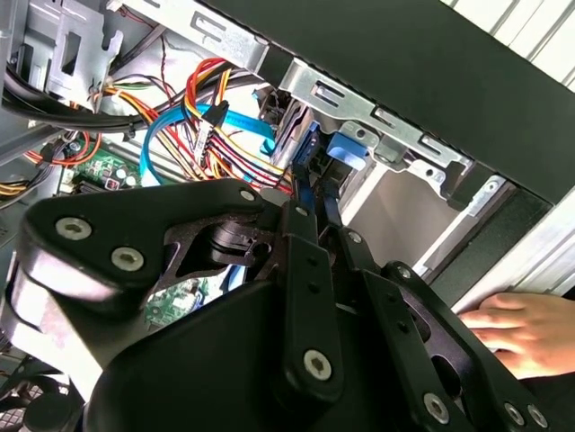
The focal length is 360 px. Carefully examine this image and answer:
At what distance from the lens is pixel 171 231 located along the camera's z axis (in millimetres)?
85

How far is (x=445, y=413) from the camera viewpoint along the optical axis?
0.213 feet

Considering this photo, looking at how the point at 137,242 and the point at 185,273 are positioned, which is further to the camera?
the point at 185,273

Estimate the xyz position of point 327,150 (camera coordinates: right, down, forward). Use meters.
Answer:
(0.018, -0.027, 0.152)

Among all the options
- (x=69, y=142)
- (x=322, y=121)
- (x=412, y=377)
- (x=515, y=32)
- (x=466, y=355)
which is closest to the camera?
(x=412, y=377)

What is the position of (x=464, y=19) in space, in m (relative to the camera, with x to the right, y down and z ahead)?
(0.058, -0.064, 0.115)

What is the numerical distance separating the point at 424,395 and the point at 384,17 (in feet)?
0.36

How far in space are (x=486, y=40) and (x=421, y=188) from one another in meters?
0.12

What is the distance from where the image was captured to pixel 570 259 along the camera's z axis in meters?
0.37

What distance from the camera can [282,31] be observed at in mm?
118

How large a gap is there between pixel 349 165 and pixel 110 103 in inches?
9.25

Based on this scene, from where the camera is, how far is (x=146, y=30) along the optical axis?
0.874 feet

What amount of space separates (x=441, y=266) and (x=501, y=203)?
38 mm

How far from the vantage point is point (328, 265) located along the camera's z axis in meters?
0.09

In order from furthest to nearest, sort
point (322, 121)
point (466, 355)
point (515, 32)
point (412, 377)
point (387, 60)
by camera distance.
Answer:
point (515, 32), point (322, 121), point (387, 60), point (466, 355), point (412, 377)

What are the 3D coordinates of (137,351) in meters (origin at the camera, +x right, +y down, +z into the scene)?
(-0.025, 0.023, 0.060)

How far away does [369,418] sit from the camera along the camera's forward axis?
0.218ft

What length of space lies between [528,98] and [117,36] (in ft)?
0.74

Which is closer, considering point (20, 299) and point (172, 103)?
point (20, 299)

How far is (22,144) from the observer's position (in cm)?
23.3

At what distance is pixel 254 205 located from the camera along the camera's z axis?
0.352 feet

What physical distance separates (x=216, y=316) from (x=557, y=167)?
14.3cm

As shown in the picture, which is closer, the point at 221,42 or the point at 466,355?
the point at 466,355
